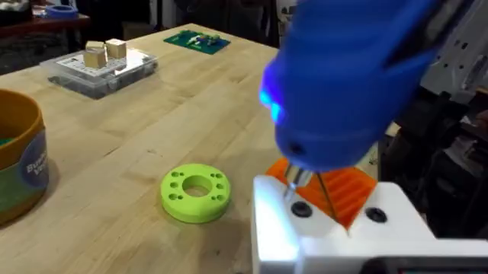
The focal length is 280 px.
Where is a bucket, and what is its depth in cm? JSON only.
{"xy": [18, 164], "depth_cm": 27.4}
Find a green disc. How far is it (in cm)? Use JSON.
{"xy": [195, 192], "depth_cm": 36.7}
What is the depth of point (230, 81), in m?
0.696
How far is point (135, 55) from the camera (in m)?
0.641
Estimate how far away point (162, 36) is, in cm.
89.6
